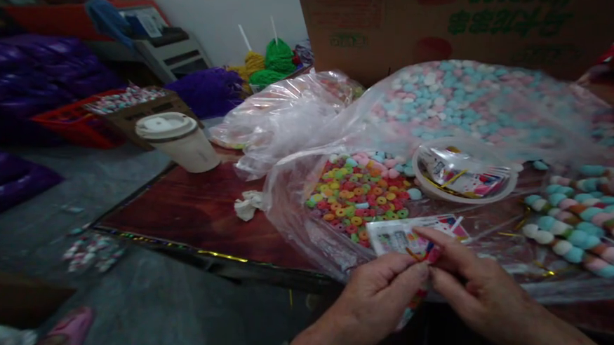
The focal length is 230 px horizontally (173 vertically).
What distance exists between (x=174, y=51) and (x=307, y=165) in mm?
2428

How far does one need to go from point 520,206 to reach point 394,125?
300 mm

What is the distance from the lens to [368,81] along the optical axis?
2.068 ft

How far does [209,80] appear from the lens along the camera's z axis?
6.462ft

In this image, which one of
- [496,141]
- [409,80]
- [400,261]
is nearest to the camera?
[400,261]

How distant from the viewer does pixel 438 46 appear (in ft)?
1.526

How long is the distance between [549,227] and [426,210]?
0.166 metres

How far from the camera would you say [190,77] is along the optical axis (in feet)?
7.006

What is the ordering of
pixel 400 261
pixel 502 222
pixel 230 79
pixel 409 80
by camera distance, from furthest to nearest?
pixel 230 79 > pixel 409 80 > pixel 502 222 > pixel 400 261

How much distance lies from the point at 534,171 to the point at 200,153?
2.184ft

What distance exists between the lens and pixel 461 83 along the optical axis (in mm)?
428

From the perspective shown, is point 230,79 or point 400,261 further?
point 230,79

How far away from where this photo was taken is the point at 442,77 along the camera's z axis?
436 mm

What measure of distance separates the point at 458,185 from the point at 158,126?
52.9 cm

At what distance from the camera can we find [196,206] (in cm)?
46.2

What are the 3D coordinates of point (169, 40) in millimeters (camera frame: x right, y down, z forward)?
(-1114, -1461, 1974)

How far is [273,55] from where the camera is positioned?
1.753 metres

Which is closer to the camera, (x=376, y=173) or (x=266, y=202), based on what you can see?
(x=266, y=202)

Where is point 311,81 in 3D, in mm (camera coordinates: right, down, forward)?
(13, -332, 596)

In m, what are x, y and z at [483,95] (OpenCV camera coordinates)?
(0.380, -0.221, 0.403)

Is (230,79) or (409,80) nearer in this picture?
(409,80)

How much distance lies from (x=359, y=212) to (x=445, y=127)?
30.9cm

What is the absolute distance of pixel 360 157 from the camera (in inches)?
17.17
